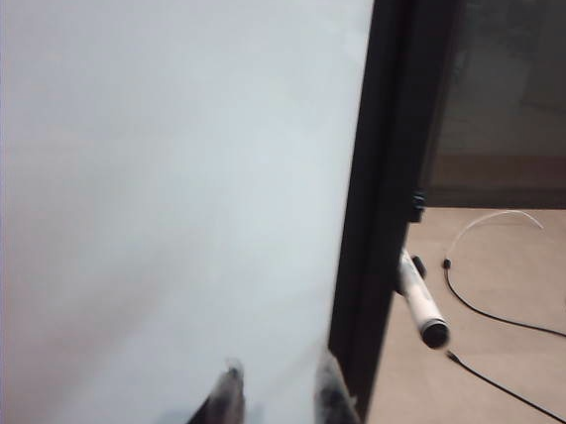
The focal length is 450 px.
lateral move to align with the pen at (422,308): 6.3cm to the right.
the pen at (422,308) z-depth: 25.2cm.
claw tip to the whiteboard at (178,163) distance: 17.4cm.
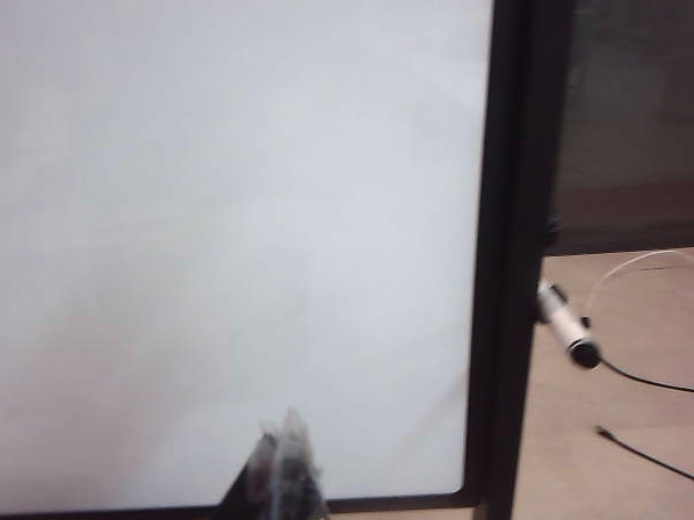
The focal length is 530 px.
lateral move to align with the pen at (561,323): 13.8cm to the right.
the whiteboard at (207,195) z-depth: 30.8cm.
